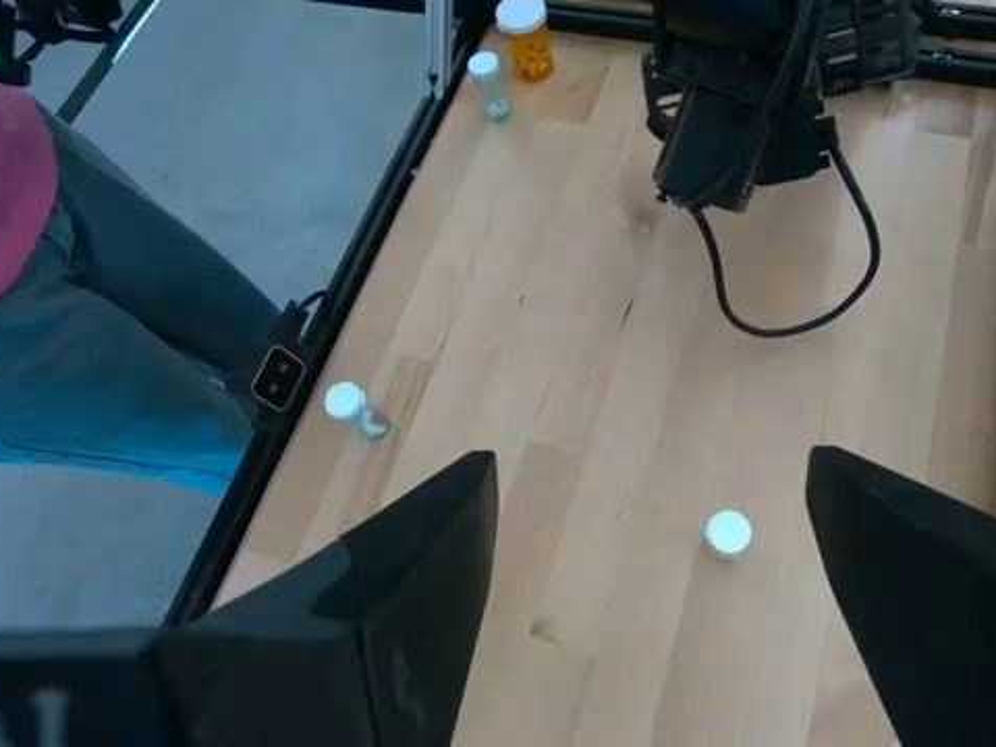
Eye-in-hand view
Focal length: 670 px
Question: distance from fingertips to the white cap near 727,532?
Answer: 31.6 cm

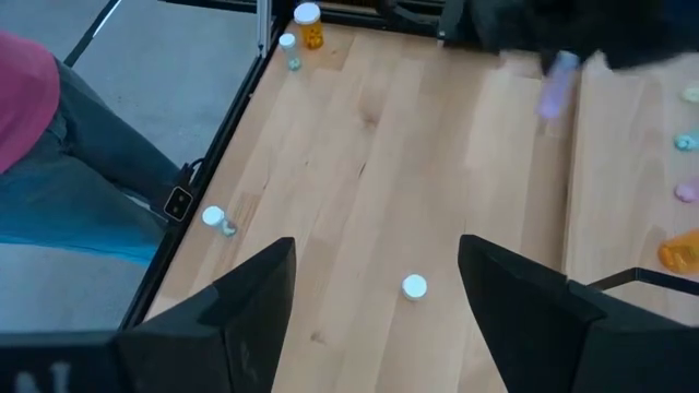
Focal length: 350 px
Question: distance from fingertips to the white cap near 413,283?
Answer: 31.7 cm

